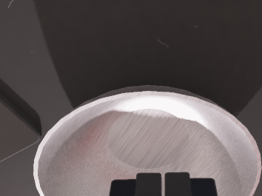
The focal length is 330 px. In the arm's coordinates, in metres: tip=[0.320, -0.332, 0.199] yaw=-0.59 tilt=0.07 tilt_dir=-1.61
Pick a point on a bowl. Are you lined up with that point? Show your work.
Bowl: pixel (143, 147)
Spot straight below the gripper: (152, 9)
Gap right in the image ≈ -0.012 m
Gap up in the image ≈ -0.126 m
Image right, in the arm's axes = (cos(yaw), sin(yaw)) = (cos(-0.59), sin(-0.59)) = (0.831, -0.556)
Image up, in the arm's axes = (-sin(yaw), cos(yaw)) = (0.556, 0.831)
Move = gap right · image right + gap up · image up = -0.012 · (0.831, -0.556) + (-0.126) · (0.556, 0.831) = (-0.080, -0.098) m
New position = tip + move = (0.320, -0.332) + (-0.080, -0.098) = (0.240, -0.430) m
Length of the move = √((-0.080)² + (-0.098)²) = 0.127 m
Lined up (within 0.02 m)? 0.127 ≥ 0.02, so no
